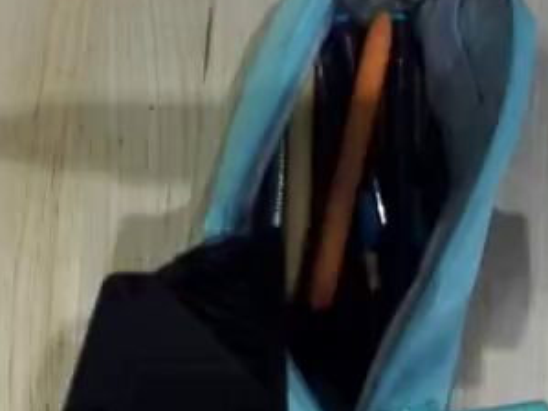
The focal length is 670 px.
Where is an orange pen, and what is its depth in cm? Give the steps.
Pixel: (376, 46)
Opposite edges: (317, 308), (384, 13)
Span in the image = sqrt((384 - 317)**2 + (308 - 13)**2) = 303 px
True span ~ 11.4 cm
Distance from the camera = focal length * true span / span in the image = 670 * 11.4 / 303 = 25.2 cm
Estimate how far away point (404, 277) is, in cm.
25.6
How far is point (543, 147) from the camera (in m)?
0.309
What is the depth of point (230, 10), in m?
0.292
